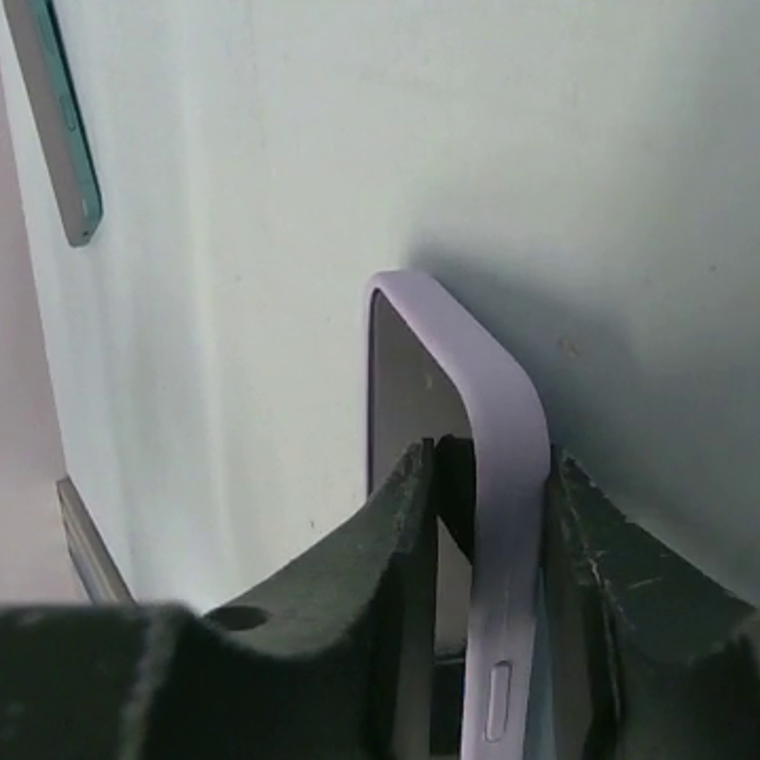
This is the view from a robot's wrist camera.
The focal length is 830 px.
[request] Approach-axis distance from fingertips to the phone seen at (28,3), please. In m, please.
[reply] 0.32
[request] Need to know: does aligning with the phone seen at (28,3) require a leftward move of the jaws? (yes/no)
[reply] yes
